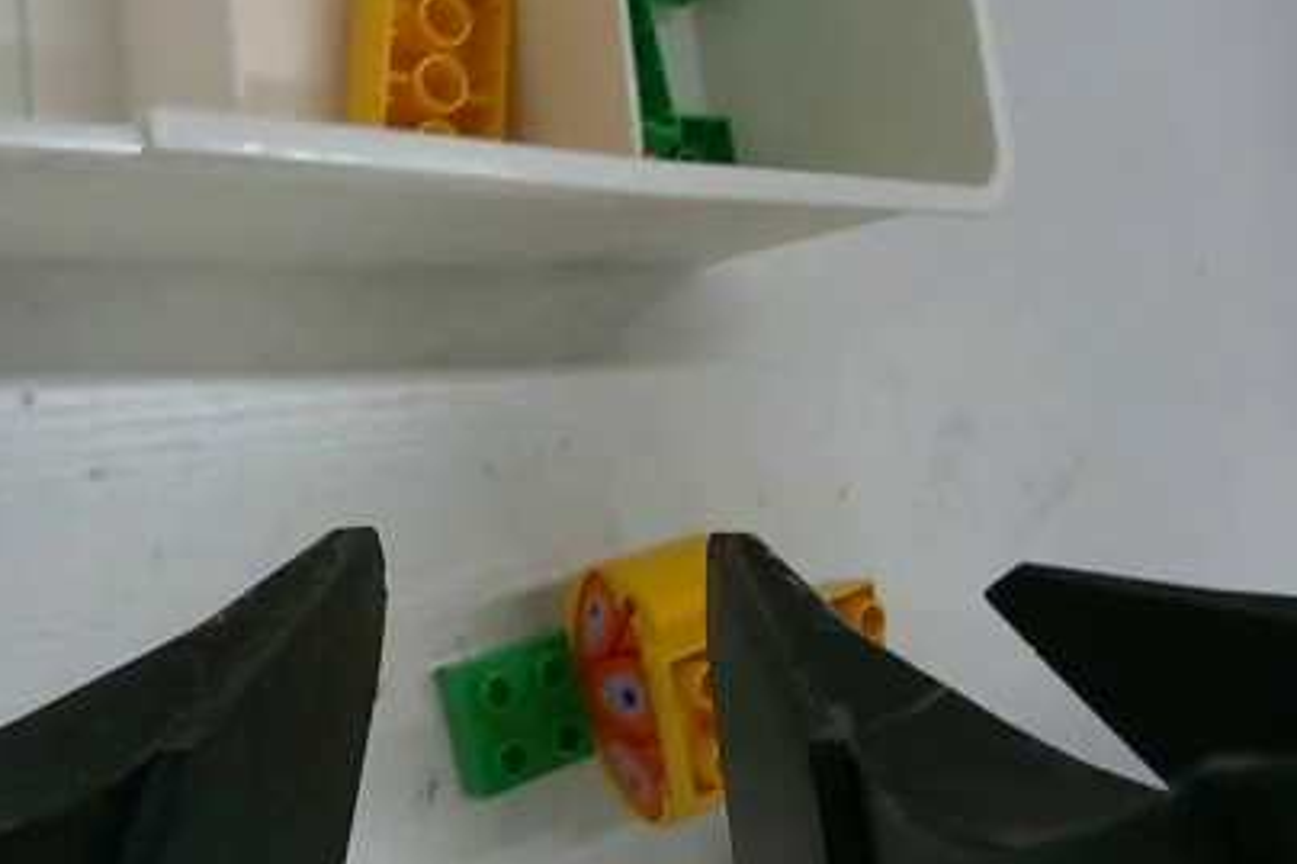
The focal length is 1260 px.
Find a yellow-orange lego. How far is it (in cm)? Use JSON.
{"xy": [428, 69], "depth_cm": 28.8}
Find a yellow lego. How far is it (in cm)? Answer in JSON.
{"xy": [637, 611], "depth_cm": 28.0}
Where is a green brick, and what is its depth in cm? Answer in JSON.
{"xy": [515, 695], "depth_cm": 29.2}
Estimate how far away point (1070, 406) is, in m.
0.45
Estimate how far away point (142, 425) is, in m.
0.27
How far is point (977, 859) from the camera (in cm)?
4.8
